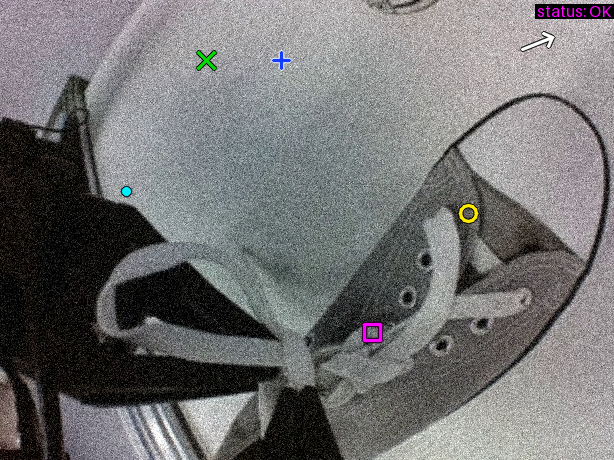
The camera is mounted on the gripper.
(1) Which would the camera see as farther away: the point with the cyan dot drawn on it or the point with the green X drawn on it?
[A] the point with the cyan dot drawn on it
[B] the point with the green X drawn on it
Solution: A
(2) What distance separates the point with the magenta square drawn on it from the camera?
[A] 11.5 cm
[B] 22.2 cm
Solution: A
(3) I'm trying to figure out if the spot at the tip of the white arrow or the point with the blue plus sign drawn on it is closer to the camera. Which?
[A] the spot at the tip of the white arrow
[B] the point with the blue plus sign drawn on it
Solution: A
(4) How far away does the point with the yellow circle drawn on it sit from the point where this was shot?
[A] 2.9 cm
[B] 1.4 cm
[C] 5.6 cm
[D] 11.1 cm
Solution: D
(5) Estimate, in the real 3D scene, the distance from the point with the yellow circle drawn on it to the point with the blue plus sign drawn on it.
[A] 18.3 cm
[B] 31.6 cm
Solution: A
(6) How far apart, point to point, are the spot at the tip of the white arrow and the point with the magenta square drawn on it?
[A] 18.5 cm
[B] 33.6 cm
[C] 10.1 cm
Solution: A
